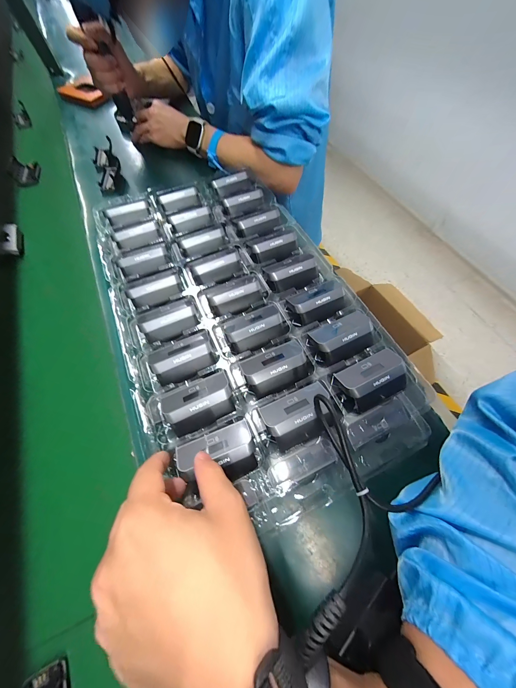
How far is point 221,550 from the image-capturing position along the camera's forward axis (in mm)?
134

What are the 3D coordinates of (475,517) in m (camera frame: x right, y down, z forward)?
(0.170, 0.136, 0.185)

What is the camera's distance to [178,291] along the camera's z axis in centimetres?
32.8

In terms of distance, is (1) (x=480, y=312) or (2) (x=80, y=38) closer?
(2) (x=80, y=38)

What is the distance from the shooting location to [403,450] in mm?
270

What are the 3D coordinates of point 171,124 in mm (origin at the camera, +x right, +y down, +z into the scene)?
(-189, -479, 516)

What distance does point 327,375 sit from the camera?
0.932 ft

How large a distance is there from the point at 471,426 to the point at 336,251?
132.8 centimetres

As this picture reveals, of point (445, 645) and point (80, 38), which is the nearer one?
point (445, 645)

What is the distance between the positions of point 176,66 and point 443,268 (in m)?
1.378

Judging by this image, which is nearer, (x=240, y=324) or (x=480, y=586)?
(x=480, y=586)

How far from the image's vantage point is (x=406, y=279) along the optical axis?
1243 mm

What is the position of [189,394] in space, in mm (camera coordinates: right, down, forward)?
(-73, 54, 255)

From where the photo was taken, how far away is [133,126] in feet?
1.881

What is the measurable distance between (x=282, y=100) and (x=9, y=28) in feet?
5.833

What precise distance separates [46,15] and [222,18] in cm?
127.7

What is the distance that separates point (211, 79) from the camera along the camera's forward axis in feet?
1.680

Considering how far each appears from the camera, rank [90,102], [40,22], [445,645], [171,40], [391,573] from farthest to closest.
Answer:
[40,22]
[90,102]
[171,40]
[391,573]
[445,645]

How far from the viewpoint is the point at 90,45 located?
1.466 ft

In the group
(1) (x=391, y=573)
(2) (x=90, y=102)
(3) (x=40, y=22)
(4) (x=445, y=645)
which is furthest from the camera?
(3) (x=40, y=22)

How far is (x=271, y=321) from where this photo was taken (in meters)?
0.293

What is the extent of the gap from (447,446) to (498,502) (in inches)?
2.02

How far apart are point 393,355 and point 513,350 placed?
49.74 inches
